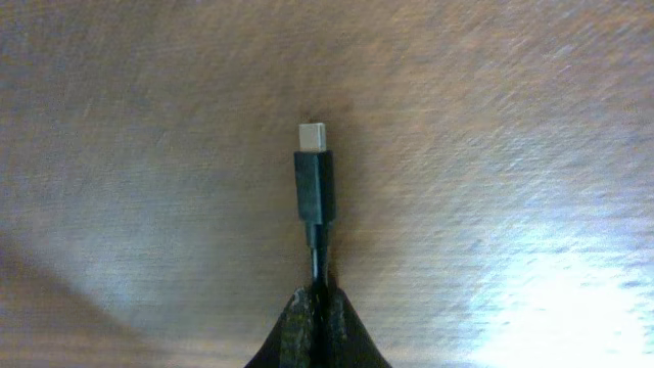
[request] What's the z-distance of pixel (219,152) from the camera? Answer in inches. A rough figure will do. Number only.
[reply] 4
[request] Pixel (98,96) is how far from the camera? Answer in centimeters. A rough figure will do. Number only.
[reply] 10
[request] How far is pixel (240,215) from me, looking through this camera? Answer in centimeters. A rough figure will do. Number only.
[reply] 10
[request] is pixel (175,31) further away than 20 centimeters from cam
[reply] no
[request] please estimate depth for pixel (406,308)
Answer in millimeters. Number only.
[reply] 96
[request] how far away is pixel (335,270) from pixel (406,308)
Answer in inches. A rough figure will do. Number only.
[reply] 1
